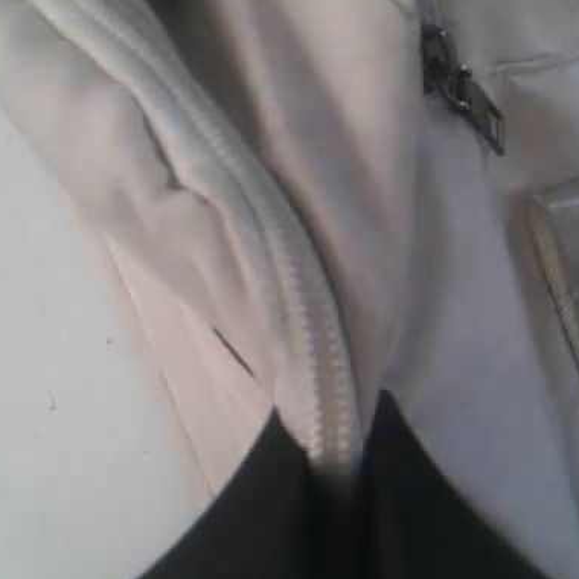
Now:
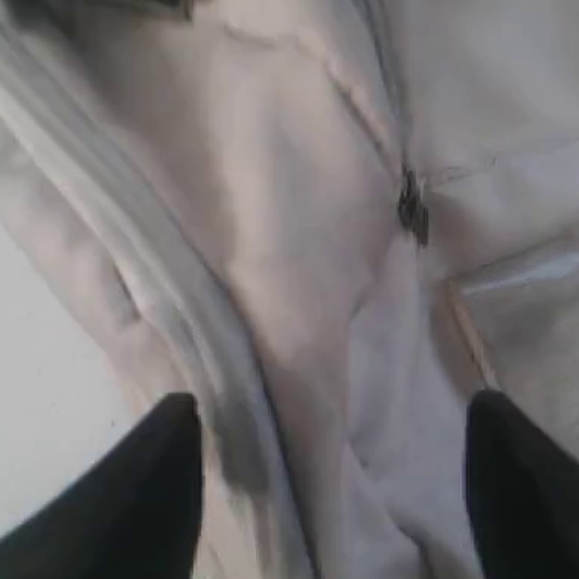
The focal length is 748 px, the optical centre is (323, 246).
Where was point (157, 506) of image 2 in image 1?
on the gripper
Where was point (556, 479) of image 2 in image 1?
on the gripper
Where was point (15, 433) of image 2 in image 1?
out of view
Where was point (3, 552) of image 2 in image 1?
on the gripper
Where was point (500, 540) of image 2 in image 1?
on the gripper
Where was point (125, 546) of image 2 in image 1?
on the gripper
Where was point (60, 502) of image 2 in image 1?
on the gripper
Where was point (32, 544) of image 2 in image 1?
on the gripper
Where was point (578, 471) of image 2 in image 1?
on the gripper
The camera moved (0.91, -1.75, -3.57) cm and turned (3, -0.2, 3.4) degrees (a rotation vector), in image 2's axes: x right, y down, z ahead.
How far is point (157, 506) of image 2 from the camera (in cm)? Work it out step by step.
Same point in image 1: it moves with the camera, so can't triangulate
Estimated depth: about 9.3 cm
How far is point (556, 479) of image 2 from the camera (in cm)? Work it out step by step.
Same point in image 1: it moves with the camera, so can't triangulate
Estimated depth: about 8.9 cm
